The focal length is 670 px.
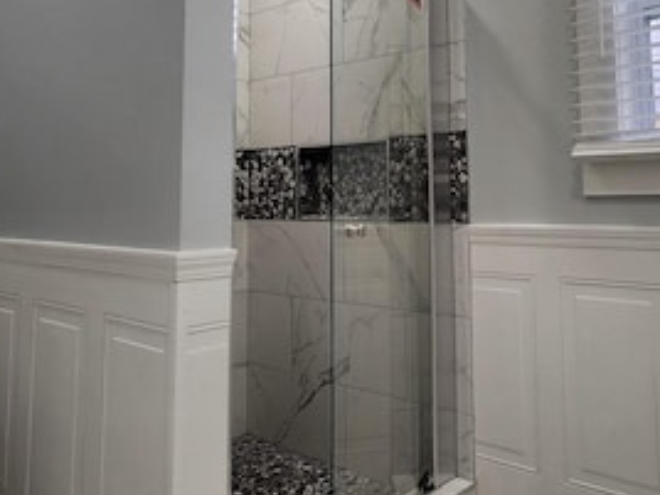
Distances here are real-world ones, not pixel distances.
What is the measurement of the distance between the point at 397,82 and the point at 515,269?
0.67 m

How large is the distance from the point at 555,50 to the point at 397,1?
1.62ft

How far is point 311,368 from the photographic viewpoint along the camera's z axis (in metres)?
2.38

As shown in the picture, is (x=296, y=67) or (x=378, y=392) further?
(x=296, y=67)

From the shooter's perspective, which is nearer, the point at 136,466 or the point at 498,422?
the point at 136,466

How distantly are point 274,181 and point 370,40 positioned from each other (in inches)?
44.8

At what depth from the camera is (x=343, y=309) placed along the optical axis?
1.77m

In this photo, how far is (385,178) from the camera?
184 centimetres

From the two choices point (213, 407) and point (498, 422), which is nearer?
point (213, 407)

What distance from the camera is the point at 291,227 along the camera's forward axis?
8.87ft

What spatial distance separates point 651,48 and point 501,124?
521mm

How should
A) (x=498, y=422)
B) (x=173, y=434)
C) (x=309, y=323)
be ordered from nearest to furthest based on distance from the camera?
(x=173, y=434)
(x=498, y=422)
(x=309, y=323)

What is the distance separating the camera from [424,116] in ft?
6.85

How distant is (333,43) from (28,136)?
37.4 inches

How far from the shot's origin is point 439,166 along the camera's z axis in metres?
2.17

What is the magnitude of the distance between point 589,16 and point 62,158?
4.81 ft

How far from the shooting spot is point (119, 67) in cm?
162

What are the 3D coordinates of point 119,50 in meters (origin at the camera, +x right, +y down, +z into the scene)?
(-0.48, -0.47, 1.61)

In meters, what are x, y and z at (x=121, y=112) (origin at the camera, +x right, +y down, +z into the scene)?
(-0.47, -0.33, 1.62)

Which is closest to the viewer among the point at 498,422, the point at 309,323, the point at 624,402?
the point at 624,402

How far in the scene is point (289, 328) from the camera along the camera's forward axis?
267 cm

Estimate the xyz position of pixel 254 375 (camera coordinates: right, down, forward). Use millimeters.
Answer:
(-264, 477, 2847)

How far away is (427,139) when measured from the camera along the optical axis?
2099 millimetres
